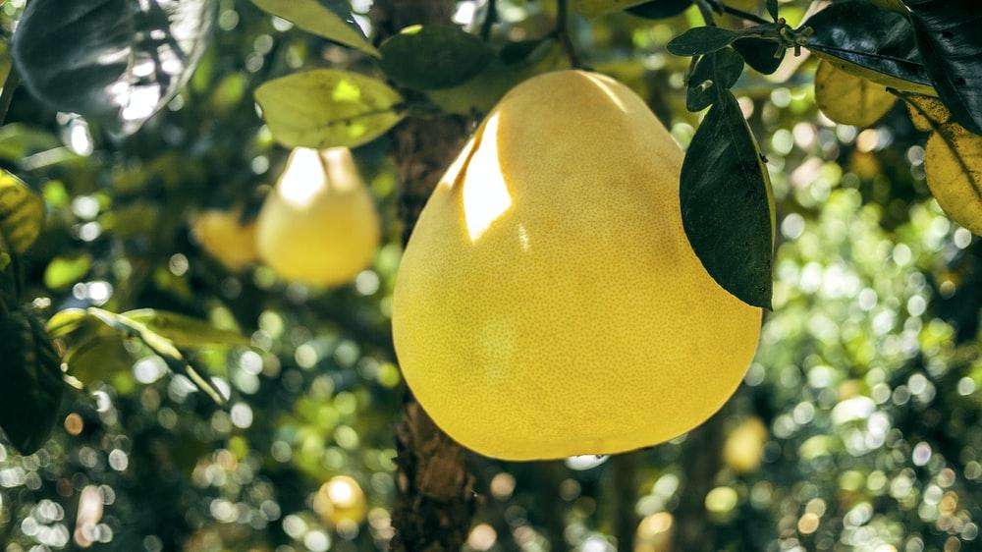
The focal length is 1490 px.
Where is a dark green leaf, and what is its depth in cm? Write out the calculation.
Location: (729, 204)
Endpoints: (715, 104), (744, 301)
Size in pixels = √((744 − 715)² + (301 − 104)²) = 199 px
Physical size ≈ 8.2 cm
Distance from the camera = focal length × physical size ÷ size in pixels = 1490 × 8.2 ÷ 199 = 61.4 cm
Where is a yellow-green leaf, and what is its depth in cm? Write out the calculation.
Location: (328, 108)
Endpoints: (259, 104), (401, 108)
Size in pixels = √((401 − 259)² + (108 − 104)²) = 142 px
Physical size ≈ 7.7 cm
Distance from the camera = focal length × physical size ÷ size in pixels = 1490 × 7.7 ÷ 142 = 80.8 cm
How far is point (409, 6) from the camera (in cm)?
91.2
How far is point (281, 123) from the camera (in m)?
0.798
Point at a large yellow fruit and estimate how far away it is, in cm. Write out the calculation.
Location: (564, 283)
Endpoints: (546, 74), (581, 454)
Size in pixels = √((581 − 546)² + (454 − 74)²) = 382 px
Physical size ≈ 16.9 cm
Distance from the camera = focal length × physical size ÷ size in pixels = 1490 × 16.9 ÷ 382 = 65.9 cm
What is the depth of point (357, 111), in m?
0.825
